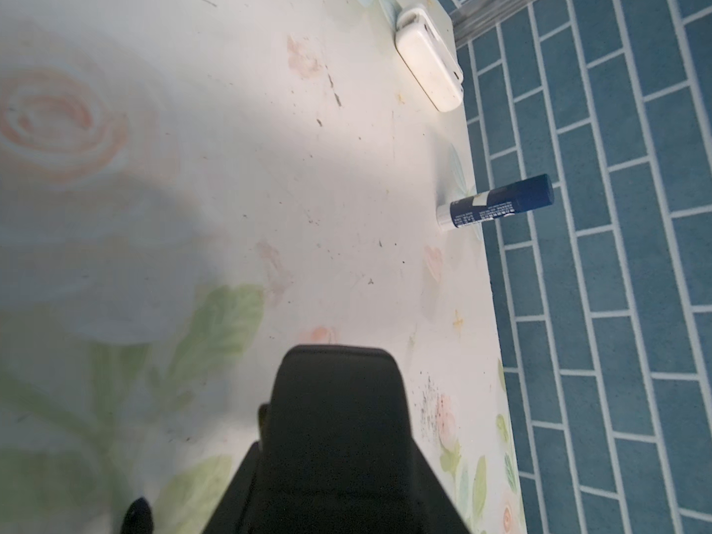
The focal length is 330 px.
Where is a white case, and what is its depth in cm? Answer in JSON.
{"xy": [428, 58], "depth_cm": 33.5}
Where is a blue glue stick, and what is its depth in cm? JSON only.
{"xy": [527, 194], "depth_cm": 28.8}
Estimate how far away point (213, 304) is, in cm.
14.8
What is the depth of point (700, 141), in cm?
35.4
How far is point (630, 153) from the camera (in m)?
0.39
